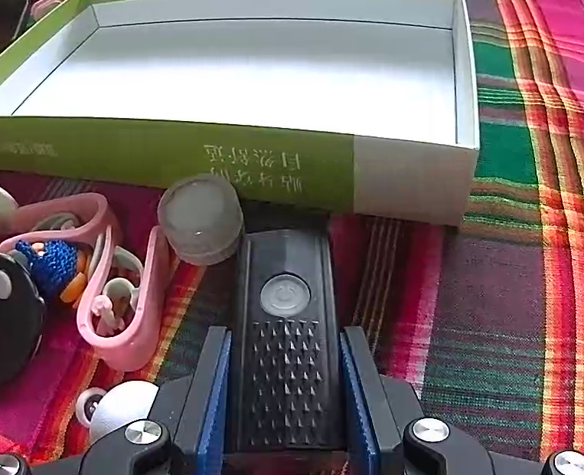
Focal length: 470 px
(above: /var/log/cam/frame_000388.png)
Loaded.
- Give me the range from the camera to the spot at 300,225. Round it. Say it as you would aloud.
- thirteen centimetres
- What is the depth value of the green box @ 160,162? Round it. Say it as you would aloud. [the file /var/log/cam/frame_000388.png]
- seventeen centimetres
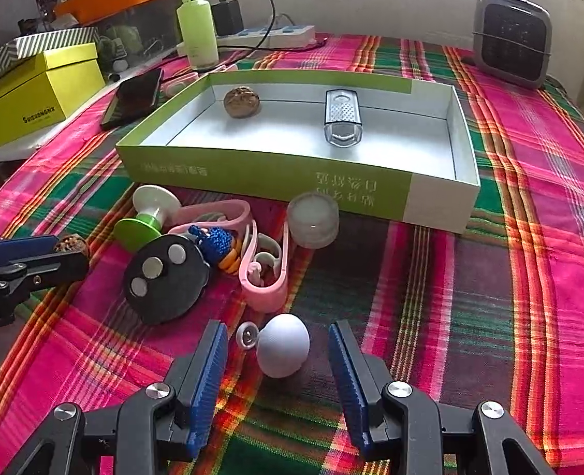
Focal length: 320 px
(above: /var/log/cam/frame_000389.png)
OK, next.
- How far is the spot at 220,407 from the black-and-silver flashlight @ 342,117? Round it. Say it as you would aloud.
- twenty centimetres
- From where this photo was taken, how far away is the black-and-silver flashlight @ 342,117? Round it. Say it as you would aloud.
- twenty-two centimetres
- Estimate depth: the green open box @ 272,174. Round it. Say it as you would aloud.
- eighteen centimetres
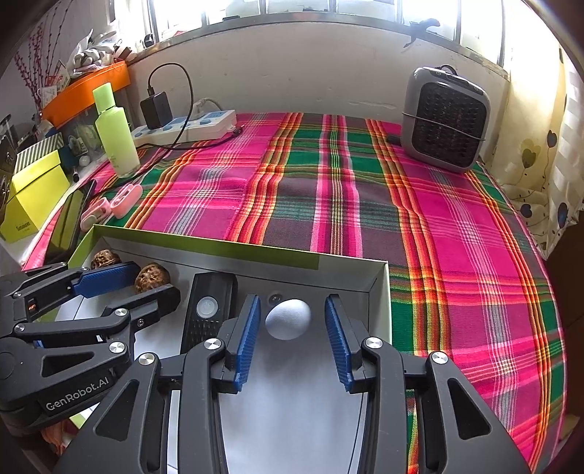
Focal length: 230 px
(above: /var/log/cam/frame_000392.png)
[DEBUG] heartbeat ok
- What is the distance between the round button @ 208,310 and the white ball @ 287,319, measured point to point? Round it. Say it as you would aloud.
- four centimetres
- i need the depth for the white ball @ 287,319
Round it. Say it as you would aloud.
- eleven centimetres
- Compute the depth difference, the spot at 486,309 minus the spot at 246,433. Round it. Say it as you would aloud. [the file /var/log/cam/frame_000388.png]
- four centimetres
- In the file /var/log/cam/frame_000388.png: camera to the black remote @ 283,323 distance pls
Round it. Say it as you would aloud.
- eleven centimetres
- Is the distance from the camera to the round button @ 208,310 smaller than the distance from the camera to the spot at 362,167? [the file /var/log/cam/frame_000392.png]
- yes
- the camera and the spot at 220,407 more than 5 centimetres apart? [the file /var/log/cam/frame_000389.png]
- yes
